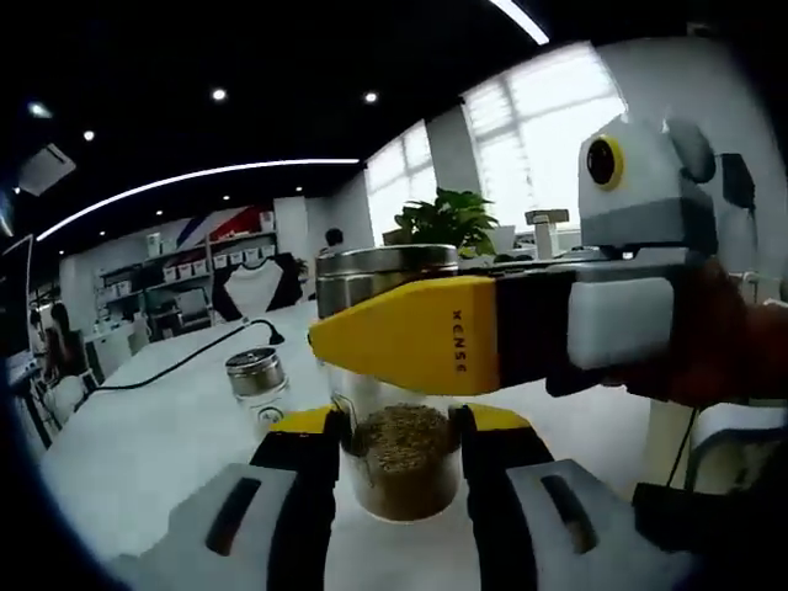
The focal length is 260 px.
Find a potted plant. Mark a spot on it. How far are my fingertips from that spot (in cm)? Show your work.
Where the fingertips would meet: at (396, 393), depth ≈ 12.4 cm
Potted plant: at (446, 222), depth ≈ 86.2 cm
Ahead = object depth − fingertip depth = 86.2 − 12.4 = 73.8 cm
Right of the fingertips ≈ 15.5 cm
Down from the fingertips ≈ -29.8 cm
Distance = √(ahead² + right² + down²) = √(73.8² + 15.5² + (-29.8)²) = 81.1 cm
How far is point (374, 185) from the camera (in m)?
4.099
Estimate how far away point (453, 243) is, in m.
0.882
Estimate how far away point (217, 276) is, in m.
1.047
